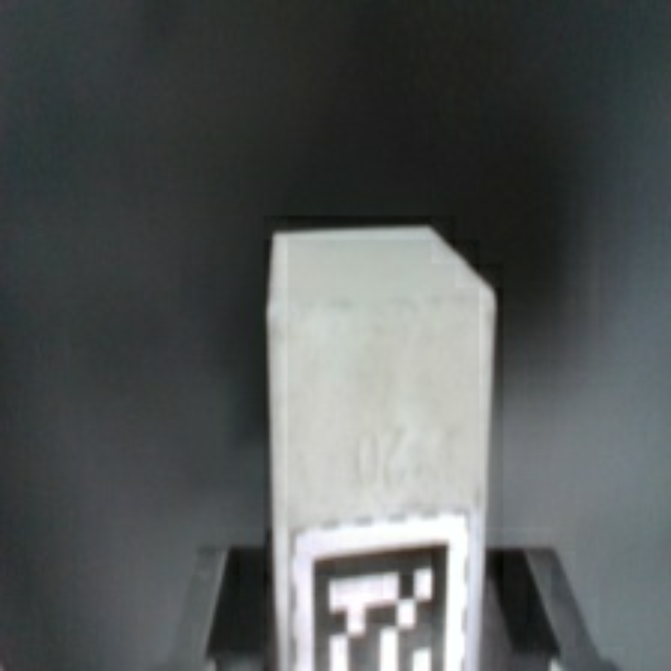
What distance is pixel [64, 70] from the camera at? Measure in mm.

94 mm

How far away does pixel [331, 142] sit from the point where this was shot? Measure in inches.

4.0 in

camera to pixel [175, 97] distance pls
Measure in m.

0.097 m

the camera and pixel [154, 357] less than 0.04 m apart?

no

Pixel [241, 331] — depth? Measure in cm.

10.5 cm

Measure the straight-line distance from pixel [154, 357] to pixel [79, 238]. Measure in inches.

0.8 in

